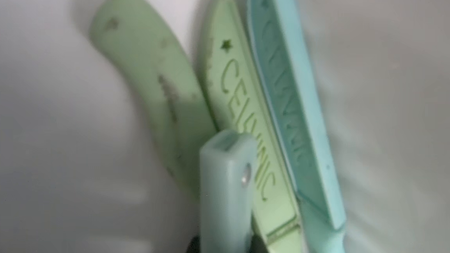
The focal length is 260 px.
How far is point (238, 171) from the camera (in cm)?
6.8
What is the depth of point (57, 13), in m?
0.06
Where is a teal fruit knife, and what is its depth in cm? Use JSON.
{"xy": [278, 46], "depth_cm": 7.5}
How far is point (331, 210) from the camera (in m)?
0.09
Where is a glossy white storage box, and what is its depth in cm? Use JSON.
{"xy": [0, 137], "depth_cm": 6.6}
